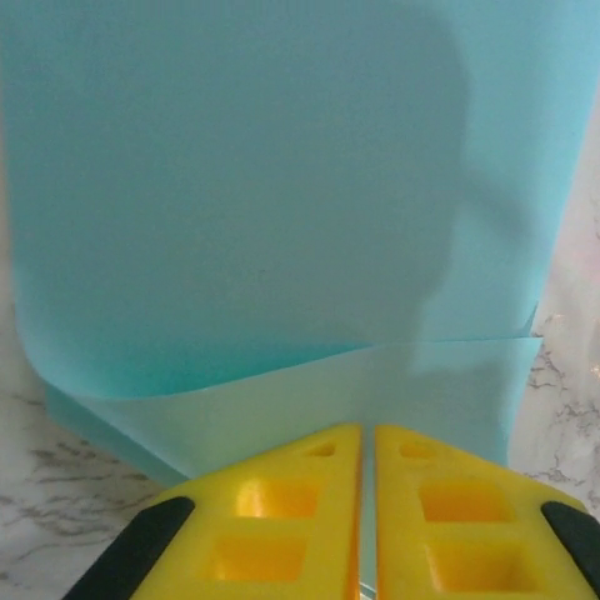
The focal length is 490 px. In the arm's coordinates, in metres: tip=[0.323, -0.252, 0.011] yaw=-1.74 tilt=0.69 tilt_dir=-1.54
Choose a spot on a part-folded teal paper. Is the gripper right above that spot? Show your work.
Part-folded teal paper: pixel (285, 206)
Spot straight below the gripper: (364, 447)
Error right in the image ≈ -0.015 m
Error up in the image ≈ 0.049 m
Image right, in the arm's axes = (cos(yaw), sin(yaw)) = (cos(-1.74), sin(-1.74)) = (-0.168, -0.986)
Image up, in the arm's axes = (-sin(yaw), cos(yaw)) = (0.986, -0.168)
Move = error right × image right + error up × image up = -0.015 × (-0.168, -0.986) + 0.049 × (0.986, -0.168) = (0.051, 0.007) m
Target = tip + move = (0.323, -0.252) + (0.051, 0.007) = (0.374, -0.245) m
Length of the move = √(0.051² + 0.007²) = 0.051 m
Lined up (within 0.02 m)? 0.051 ≥ 0.02, so no
